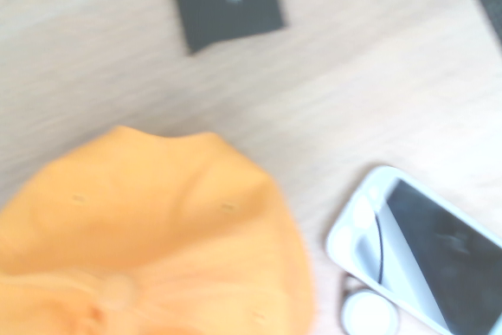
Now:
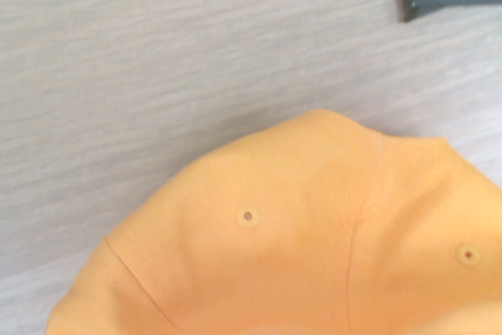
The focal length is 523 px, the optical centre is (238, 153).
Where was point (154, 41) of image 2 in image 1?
[30, 89]
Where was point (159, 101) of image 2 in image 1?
[39, 127]
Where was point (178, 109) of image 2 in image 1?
[52, 131]
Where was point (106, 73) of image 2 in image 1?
[2, 113]
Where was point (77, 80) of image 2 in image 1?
out of view
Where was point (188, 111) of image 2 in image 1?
[59, 131]
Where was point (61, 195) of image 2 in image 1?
out of view
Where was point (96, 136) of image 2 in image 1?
[1, 155]
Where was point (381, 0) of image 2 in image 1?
[174, 44]
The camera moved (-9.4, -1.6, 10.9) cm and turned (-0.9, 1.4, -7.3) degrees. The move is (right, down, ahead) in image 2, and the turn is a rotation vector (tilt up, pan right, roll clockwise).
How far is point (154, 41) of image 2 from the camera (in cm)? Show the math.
Same point in image 1: (30, 89)
Lens distortion: small
With the camera's turn undone = (30, 89) rotated by (0.9, -1.4, 7.3) degrees = (25, 53)
Shift in x = 25 − 154 = -129 px
Pixels from centre = 25 − 238 = -213 px
Depth = (focal length × move right − pixels from centre × move ahead) / shift = (523 × (-9.4) − (-213) × 10.9) / (-129) = (-4916.2 − (-2321.7)) / (-129) = -2594.5 / (-129) = 20.1 cm
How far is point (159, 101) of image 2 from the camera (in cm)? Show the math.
Same point in image 1: (39, 127)
Lens distortion: small
With the camera's turn undone = (39, 127) rotated by (0.9, -1.4, 7.3) degrees = (30, 92)
Shift in x = 30 − 159 = -129 px
Pixels from centre = 30 − 238 = -208 px
Depth = (focal length × move right − pixels from centre × move ahead) / shift = (523 × (-9.4) − (-208) × 10.9) / (-129) = (-4916.2 − (-2267.2)) / (-129) = -2649 / (-129) = 20.5 cm
